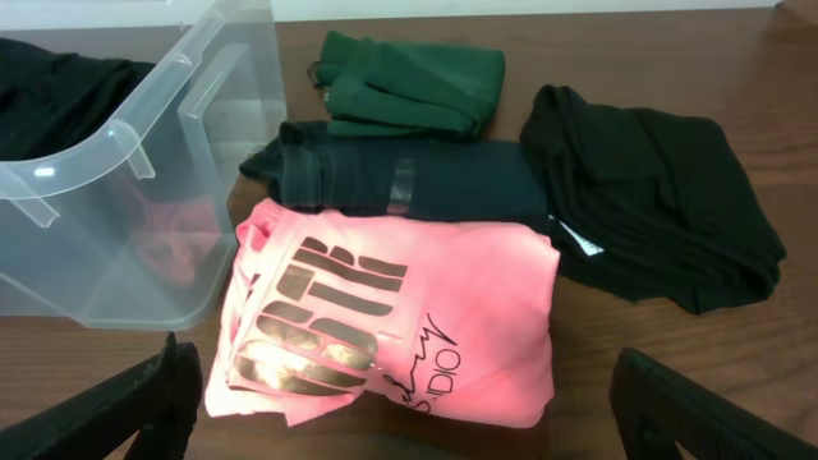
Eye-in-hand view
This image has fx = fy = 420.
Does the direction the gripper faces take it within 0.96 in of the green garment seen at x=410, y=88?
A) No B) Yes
A) No
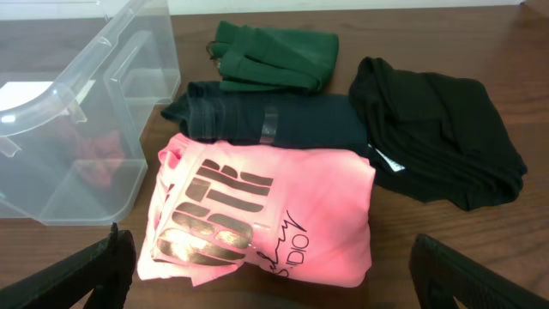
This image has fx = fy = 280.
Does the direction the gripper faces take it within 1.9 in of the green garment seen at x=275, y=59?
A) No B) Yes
B) Yes
